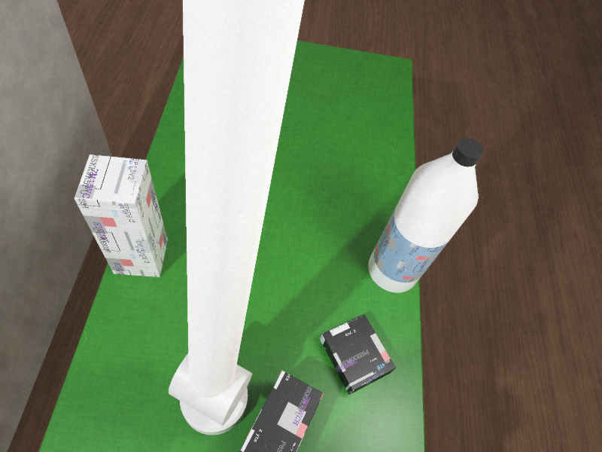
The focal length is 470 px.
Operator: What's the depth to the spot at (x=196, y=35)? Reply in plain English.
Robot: I'd estimate 7.8 inches.
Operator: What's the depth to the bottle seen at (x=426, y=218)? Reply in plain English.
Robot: I'd estimate 23.2 inches.
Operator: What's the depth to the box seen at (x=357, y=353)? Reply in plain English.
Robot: I'd estimate 26.8 inches.
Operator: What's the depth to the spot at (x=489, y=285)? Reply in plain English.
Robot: I'd estimate 61.1 inches.
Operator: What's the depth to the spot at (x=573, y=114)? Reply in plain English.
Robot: I'd estimate 80.8 inches.
